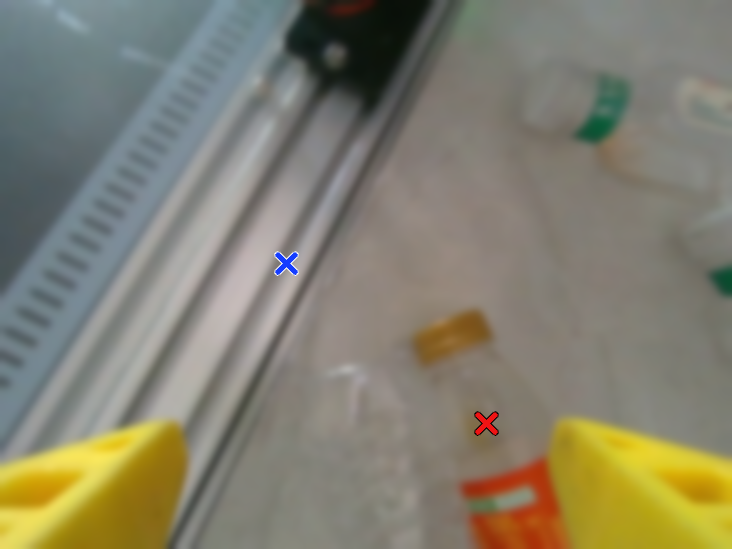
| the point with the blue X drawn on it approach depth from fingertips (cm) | 15.9 |
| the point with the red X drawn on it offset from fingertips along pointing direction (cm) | 9.4 |
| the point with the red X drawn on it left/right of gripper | right |
